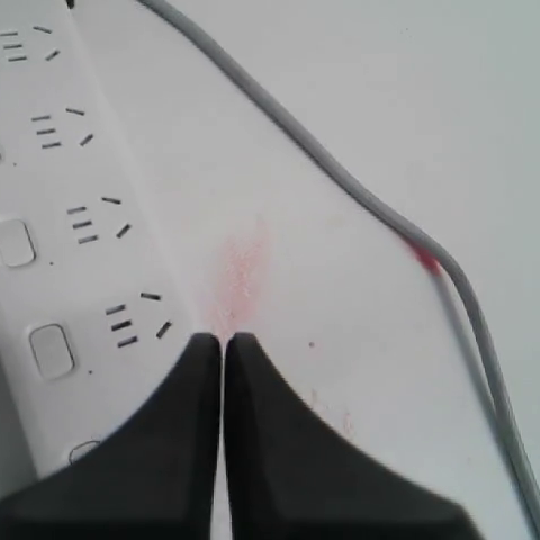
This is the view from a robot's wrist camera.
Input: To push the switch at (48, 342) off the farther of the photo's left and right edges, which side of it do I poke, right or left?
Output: Left.
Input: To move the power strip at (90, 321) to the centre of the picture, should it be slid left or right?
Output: Right.
